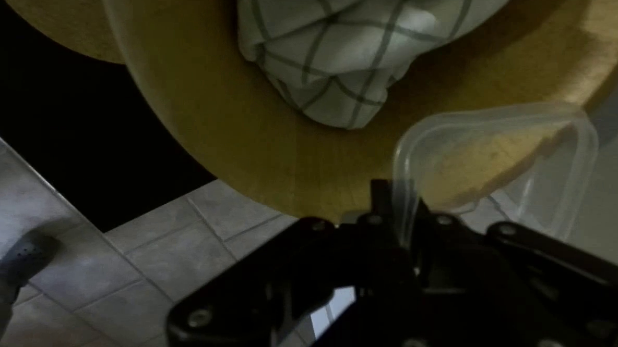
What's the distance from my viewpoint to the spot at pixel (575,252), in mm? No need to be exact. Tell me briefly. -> Somewhere near 110 mm.
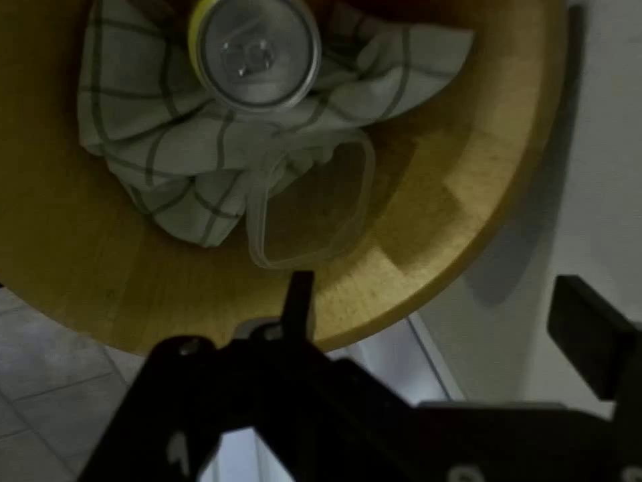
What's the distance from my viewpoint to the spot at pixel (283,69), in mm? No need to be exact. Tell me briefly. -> Somewhere near 242 mm.
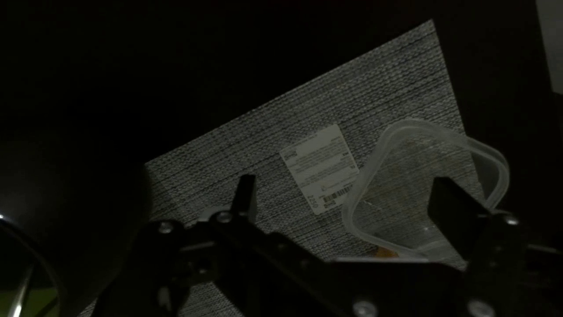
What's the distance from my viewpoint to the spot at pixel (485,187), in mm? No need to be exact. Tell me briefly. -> Somewhere near 239 mm.
